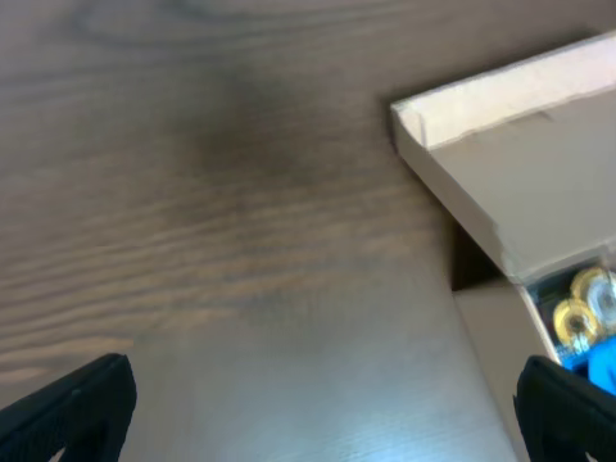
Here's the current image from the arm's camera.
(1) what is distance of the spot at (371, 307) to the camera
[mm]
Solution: 295
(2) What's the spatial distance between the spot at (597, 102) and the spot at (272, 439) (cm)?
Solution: 33.4
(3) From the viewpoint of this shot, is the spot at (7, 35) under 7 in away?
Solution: No
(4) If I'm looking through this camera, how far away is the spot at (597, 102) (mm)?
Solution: 298
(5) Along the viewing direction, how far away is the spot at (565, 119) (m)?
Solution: 0.289
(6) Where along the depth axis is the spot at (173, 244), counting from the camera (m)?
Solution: 0.302
